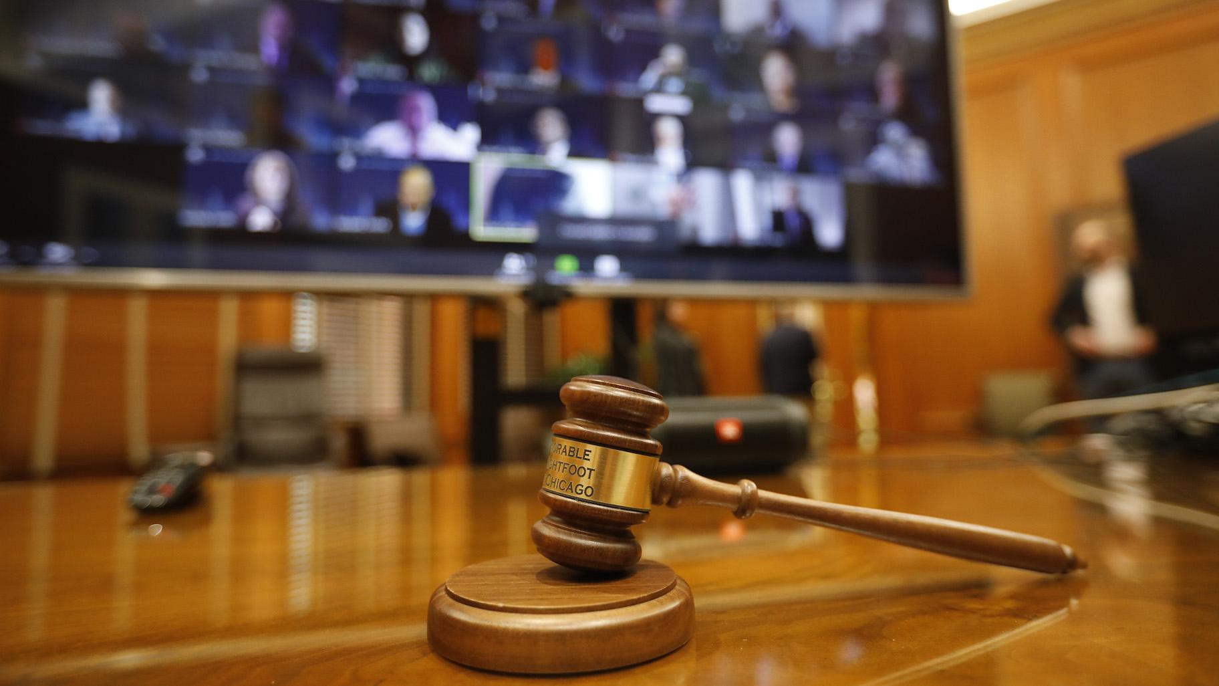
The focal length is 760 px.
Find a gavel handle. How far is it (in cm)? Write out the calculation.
Location: (868, 521)
Opposite edges: (652, 481), (1084, 561)
Size in the image = sqrt((1084 - 652)**2 + (561 - 481)**2) = 439 px
True size ~ 20.8 cm
Distance = focal length * true size / size in the image = 760 * 20.8 / 439 = 36.0 cm
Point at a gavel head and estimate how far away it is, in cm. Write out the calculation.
Location: (599, 474)
Opposite edges: (579, 569), (618, 378)
Size in the image = sqrt((618 - 579)**2 + (569 - 378)**2) = 195 px
True size ~ 8.2 cm
Distance = focal length * true size / size in the image = 760 * 8.2 / 195 = 32.0 cm
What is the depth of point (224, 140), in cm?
79.1
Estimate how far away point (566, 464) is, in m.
0.329
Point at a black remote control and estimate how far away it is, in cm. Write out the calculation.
Location: (170, 483)
Opposite edges: (133, 507), (210, 458)
Size in the image = sqrt((210 - 133)**2 + (507 - 458)**2) = 91 px
True size ~ 7.7 cm
Distance = focal length * true size / size in the image = 760 * 7.7 / 91 = 64.3 cm
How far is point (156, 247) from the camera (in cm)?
77.1
